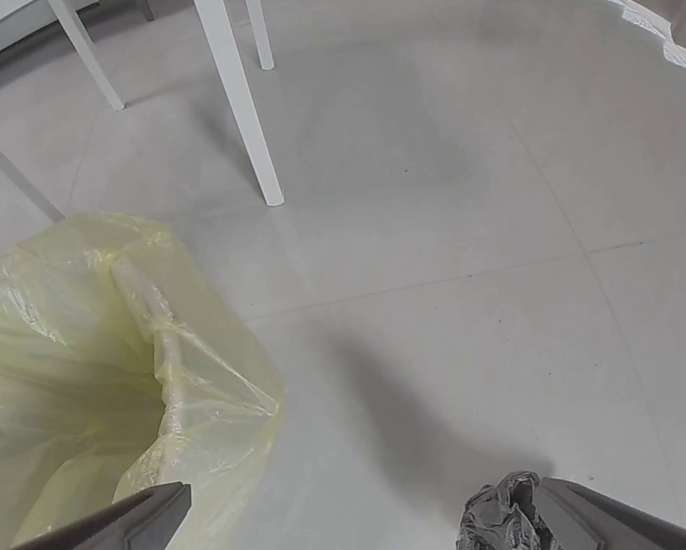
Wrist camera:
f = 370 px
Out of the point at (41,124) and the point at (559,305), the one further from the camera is the point at (41,124).
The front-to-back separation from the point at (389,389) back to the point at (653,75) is 6.8 inches.
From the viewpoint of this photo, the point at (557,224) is 16.6 inches away.
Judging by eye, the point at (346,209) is 18.4 inches from the camera.
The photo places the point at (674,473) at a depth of 10.9 inches.
